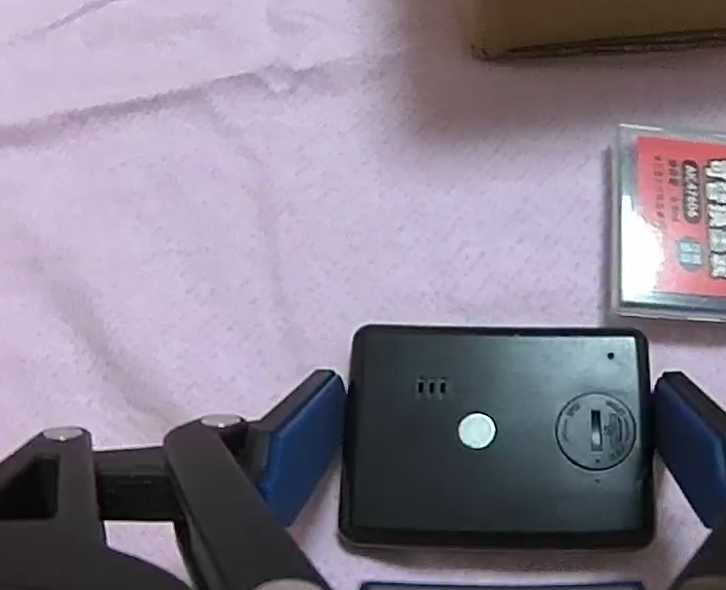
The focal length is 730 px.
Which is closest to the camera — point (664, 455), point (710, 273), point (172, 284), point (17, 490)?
point (17, 490)

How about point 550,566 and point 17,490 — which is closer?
point 17,490

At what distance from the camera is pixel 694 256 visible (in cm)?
16.1

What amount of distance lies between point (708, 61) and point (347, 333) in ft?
0.441

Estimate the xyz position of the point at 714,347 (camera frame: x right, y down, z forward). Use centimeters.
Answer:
(8.5, 1.4, 16.2)

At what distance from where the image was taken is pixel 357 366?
0.156m

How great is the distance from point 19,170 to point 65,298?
50mm

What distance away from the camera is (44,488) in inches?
3.70

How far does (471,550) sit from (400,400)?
3.6cm

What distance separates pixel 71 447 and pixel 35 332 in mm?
102

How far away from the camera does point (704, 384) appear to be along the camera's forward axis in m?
0.159

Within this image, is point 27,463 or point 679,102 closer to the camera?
point 27,463

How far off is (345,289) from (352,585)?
0.234 ft

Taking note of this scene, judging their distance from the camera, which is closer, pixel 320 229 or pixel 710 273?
pixel 710 273

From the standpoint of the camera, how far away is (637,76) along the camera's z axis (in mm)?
194

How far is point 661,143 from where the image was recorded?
174 mm

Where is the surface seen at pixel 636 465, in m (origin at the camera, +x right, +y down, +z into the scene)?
(0.054, 0.035, 0.136)

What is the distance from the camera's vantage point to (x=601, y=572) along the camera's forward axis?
0.144m

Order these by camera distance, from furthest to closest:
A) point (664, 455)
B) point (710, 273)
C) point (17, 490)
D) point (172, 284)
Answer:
point (172, 284) > point (710, 273) > point (664, 455) > point (17, 490)

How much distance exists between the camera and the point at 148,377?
0.177m

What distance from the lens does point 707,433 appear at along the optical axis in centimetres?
11.0

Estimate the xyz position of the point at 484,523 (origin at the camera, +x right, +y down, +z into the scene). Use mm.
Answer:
(23, 46, 138)

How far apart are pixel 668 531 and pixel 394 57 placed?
14.9cm
